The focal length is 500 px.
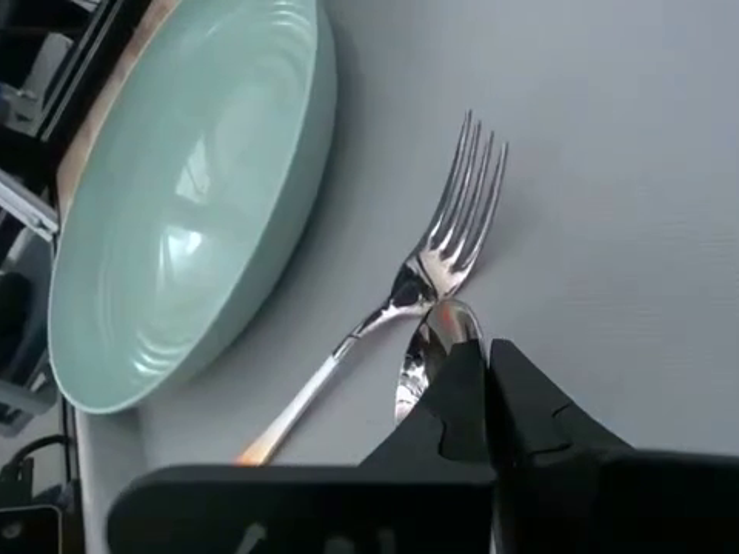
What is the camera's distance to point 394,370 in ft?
0.561

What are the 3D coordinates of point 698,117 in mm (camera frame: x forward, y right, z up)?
(122, 86, 42)

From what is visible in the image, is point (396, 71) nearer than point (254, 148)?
Yes

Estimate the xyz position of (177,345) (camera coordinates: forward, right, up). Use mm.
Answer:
(263, -96, -35)

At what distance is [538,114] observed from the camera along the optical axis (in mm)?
157

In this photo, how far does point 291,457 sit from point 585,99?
164mm

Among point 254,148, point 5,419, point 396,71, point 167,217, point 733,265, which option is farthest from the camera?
point 5,419

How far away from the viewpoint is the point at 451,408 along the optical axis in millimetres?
72

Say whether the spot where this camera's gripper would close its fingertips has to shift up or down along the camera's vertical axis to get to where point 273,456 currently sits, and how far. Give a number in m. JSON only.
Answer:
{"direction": "down", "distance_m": 0.051}

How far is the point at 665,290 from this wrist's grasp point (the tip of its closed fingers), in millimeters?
55

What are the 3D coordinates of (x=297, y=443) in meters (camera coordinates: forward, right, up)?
(0.194, -0.027, -0.064)

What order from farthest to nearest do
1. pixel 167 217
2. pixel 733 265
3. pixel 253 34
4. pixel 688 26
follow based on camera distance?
pixel 167 217 → pixel 253 34 → pixel 688 26 → pixel 733 265

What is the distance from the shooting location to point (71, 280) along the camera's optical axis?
12.86 inches

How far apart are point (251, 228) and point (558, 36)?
6.41 inches

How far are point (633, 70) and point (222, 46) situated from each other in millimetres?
255

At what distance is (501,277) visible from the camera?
0.496 ft

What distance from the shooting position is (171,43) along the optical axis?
33.2cm

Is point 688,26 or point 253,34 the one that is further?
point 253,34

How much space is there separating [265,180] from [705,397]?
8.37 inches

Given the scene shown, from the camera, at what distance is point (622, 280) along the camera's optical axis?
0.410ft

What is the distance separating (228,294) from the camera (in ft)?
0.607

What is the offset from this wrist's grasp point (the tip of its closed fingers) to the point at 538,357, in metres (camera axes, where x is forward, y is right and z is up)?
(0.029, 0.025, -0.003)

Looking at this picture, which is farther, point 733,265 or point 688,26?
point 688,26

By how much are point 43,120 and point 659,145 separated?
0.652 meters

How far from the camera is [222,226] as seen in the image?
0.276 meters

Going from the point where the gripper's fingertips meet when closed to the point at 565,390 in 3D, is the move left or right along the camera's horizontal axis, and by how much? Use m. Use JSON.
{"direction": "right", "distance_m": 0.030}

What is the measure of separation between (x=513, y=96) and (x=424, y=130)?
1.51 inches
